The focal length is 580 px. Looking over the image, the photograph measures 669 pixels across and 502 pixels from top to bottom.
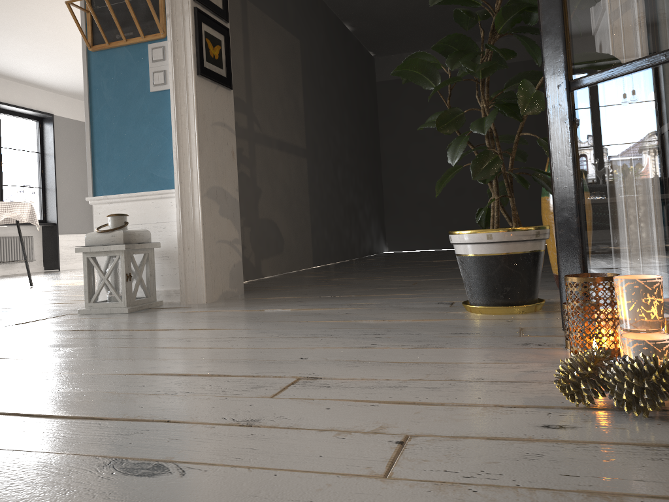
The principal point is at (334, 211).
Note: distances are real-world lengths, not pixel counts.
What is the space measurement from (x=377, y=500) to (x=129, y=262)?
7.68ft

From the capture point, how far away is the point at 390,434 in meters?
0.88

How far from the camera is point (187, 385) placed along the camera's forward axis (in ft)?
4.11

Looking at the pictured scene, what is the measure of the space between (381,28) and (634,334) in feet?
23.4

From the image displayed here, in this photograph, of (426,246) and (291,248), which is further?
(426,246)

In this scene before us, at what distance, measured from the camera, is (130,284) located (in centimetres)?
276

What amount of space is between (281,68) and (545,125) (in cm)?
448

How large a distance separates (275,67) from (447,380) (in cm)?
436

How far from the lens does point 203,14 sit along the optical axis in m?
3.09

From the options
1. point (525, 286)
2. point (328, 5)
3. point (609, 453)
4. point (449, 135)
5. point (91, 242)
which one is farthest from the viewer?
point (449, 135)

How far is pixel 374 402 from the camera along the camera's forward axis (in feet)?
3.45

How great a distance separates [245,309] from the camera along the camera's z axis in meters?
2.55

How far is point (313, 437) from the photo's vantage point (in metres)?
0.88

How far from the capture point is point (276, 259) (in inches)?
191

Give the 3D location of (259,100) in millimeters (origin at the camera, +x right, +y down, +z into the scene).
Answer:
(-618, -918, 4775)

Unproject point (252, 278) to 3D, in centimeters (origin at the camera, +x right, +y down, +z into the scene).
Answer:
(-63, 51, 442)

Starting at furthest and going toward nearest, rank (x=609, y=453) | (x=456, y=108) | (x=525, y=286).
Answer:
1. (x=456, y=108)
2. (x=525, y=286)
3. (x=609, y=453)

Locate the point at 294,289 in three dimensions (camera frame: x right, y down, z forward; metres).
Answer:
(-0.24, 0.46, 3.44)

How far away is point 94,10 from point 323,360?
265 cm

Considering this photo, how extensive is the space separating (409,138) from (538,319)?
277 inches

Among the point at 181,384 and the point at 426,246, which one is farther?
the point at 426,246

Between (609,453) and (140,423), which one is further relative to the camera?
(140,423)

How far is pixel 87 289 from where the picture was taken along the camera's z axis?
9.14 feet
